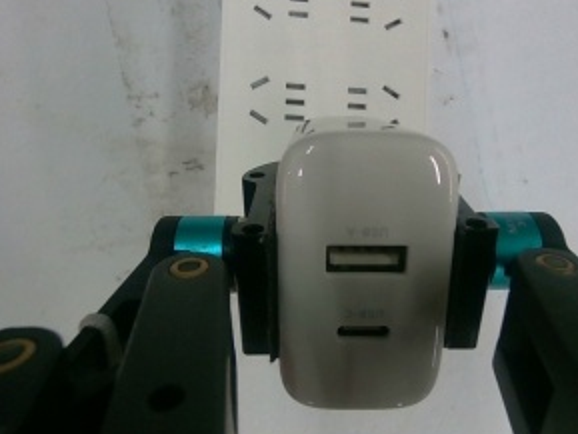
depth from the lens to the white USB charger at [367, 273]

Roughly 87mm from the viewpoint.

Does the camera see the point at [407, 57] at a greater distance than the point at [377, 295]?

yes

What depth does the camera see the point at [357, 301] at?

Its depth is about 89mm.

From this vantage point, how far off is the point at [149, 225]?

Depth: 197mm.

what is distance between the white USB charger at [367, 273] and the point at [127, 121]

~151mm

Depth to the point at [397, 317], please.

Maybe 89mm.

